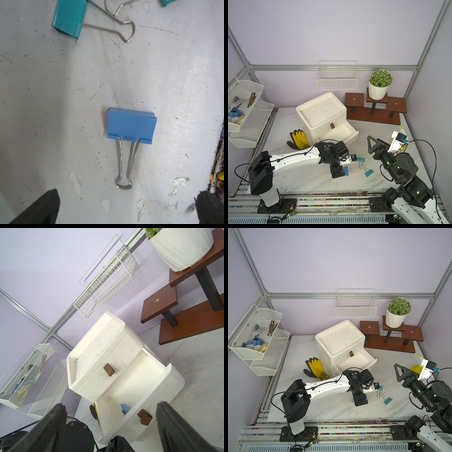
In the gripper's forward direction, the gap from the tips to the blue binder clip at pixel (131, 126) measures 6.9cm.
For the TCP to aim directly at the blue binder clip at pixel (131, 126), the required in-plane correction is 0.1cm right and 1.1cm up.
